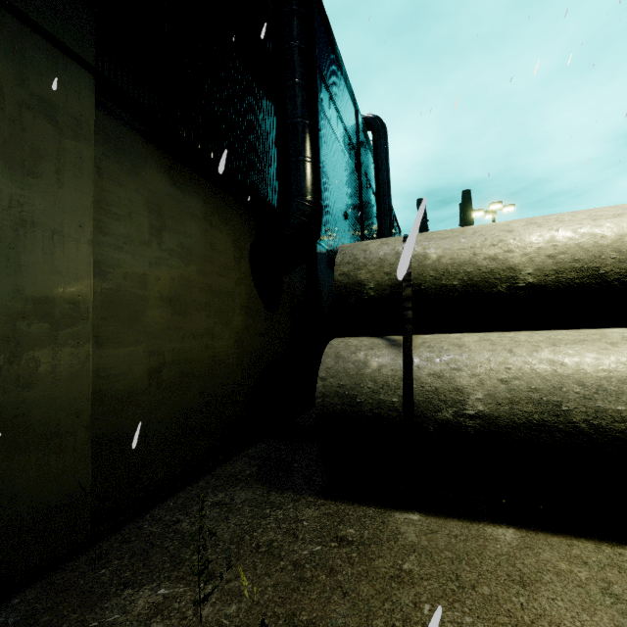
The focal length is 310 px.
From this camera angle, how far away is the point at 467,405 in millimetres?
3430

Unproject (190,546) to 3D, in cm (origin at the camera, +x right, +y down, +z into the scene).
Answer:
(-122, 230, 310)

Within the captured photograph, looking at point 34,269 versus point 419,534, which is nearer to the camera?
point 34,269

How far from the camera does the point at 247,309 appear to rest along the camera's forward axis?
21.4 feet

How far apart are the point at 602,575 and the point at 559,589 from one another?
17.7 inches

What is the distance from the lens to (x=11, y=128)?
2789 mm

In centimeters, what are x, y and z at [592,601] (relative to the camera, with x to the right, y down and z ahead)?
(206, 212, 232)

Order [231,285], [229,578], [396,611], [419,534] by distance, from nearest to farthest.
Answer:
[396,611] < [229,578] < [419,534] < [231,285]

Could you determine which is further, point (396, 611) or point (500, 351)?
point (500, 351)

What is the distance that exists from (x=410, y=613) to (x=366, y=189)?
21.9 meters

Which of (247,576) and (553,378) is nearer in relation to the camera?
(247,576)

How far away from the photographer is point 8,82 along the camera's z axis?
2.79 metres

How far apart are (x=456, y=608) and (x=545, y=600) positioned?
689mm

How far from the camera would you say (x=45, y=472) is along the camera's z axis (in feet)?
9.43

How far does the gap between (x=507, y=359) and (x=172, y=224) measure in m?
4.88

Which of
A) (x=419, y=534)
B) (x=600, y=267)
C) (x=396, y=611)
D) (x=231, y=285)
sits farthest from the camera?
(x=231, y=285)

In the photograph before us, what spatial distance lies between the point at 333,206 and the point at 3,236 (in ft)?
37.7

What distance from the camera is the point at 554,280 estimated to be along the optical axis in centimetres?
403

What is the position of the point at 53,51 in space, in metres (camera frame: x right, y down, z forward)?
(-2.61, -2.63, 3.15)

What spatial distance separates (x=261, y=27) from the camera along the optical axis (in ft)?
25.8

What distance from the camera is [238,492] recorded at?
163 inches

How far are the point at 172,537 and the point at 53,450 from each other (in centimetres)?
146

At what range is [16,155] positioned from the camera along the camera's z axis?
281cm
